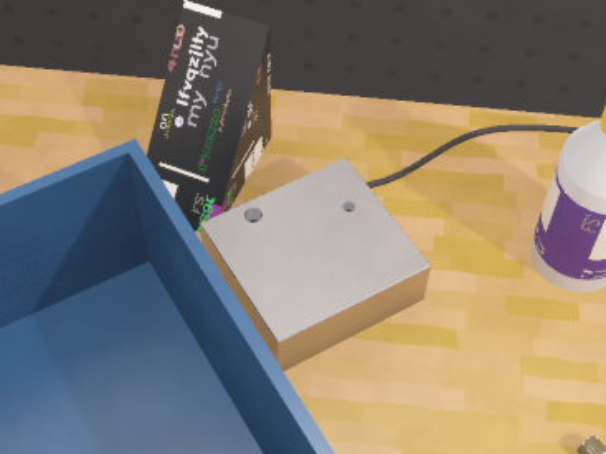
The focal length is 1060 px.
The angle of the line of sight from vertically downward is 36 deg.
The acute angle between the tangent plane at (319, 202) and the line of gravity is 90 deg.
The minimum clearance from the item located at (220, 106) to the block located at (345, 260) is 1.1 cm.
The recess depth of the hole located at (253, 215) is 1.3 cm.
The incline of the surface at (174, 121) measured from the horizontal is 48 deg.
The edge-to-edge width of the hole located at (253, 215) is 1.2 cm.
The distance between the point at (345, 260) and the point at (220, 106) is 13.4 cm.
